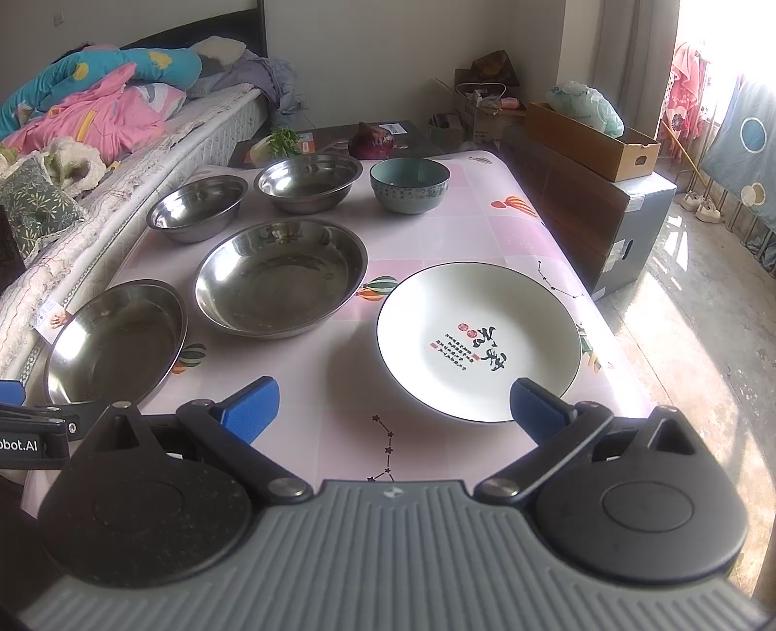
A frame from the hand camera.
Estimate how far from the lens the teal bowl at column 400, row 193 is. I need it in mm. 473 mm.
Which of these two is further from the camera: the red onion, the large steel bowl at column 300, row 185? The red onion.
Do you know how wide the teal bowl at column 400, row 193 is, in mm? 106 mm.
